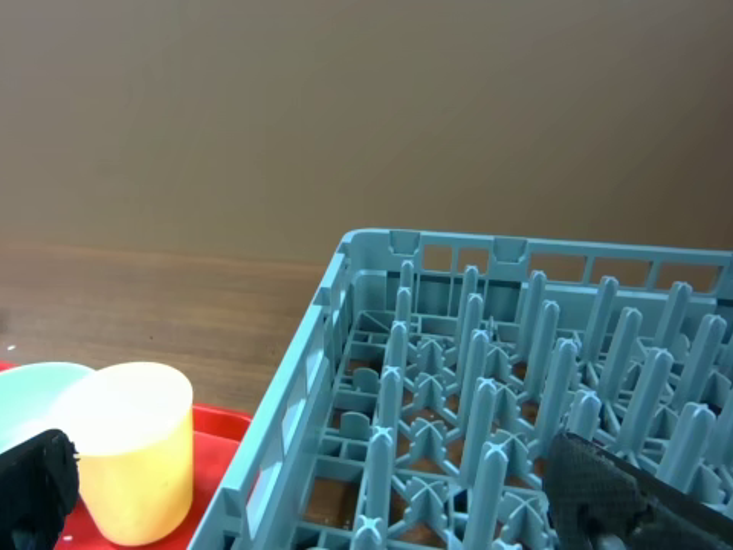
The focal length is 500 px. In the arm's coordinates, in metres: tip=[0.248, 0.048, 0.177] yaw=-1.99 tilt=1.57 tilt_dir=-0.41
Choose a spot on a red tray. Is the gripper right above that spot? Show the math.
Red tray: at (220, 425)
Where the gripper would land: below the picture
Gap right in the picture ≈ -0.071 m
Gap up in the picture ≈ 0.218 m
Picture right, in the arm's axes = (cos(yaw), sin(yaw)) = (cos(-1.99), sin(-1.99)) = (-0.407, -0.913)
Picture up, in the arm's axes = (-sin(yaw), cos(yaw)) = (0.913, -0.407)
Move = gap right × picture right + gap up × picture up = -0.071 × (-0.407, -0.913) + 0.218 × (0.913, -0.407) = (0.228, -0.024) m
New position = tip + move = (0.248, 0.048) + (0.228, -0.024) = (0.476, 0.024) m
Length of the move = √(0.228² + (-0.024)²) = 0.229 m
Lined up (within 0.02 m)? 0.229 ≥ 0.02, so no
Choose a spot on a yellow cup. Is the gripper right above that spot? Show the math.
Yellow cup: at (122, 411)
Where the gripper would land: below the picture
Gap right in the picture ≈ -0.106 m
Gap up in the picture ≈ 0.144 m
Picture right, in the arm's axes = (cos(yaw), sin(yaw)) = (cos(-1.99), sin(-1.99)) = (-0.407, -0.913)
Picture up, in the arm's axes = (-sin(yaw), cos(yaw)) = (0.913, -0.407)
Move = gap right × picture right + gap up × picture up = -0.106 × (-0.407, -0.913) + 0.144 × (0.913, -0.407) = (0.175, 0.038) m
New position = tip + move = (0.248, 0.048) + (0.175, 0.038) = (0.423, 0.086) m
Length of the move = √(0.175² + 0.038²) = 0.179 m
Lined up (within 0.02 m)? 0.179 ≥ 0.02, so no
